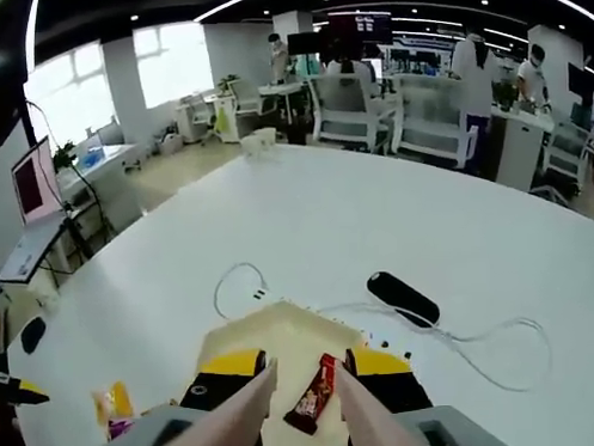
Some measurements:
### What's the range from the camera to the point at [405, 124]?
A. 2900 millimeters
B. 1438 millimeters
B.

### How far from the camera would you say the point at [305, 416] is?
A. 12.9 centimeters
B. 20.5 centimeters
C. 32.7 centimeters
B.

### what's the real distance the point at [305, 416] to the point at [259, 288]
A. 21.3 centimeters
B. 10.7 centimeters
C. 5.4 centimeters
A.

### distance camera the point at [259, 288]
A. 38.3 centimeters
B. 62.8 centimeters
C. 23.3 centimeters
A.

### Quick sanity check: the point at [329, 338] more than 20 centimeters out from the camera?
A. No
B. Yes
B.

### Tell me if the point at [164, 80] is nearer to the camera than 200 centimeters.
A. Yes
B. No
B.

